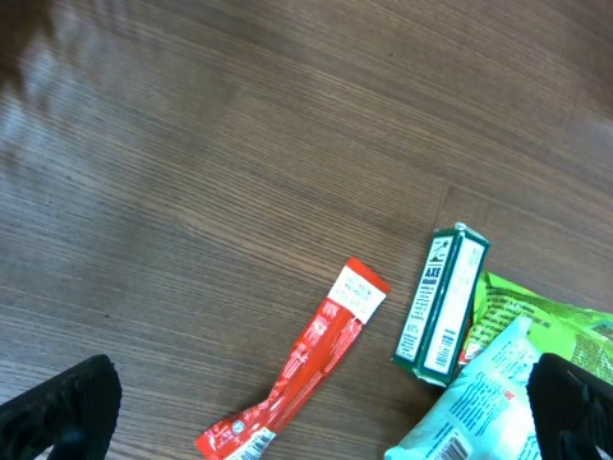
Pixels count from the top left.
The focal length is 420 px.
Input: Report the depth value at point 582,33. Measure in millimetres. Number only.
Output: 345
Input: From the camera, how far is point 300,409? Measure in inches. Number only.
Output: 10.2
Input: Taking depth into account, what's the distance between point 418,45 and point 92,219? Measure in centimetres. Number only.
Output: 25.4
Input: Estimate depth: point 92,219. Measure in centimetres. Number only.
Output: 24.5
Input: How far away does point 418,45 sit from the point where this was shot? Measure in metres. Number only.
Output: 0.307
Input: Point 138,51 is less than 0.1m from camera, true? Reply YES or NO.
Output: NO
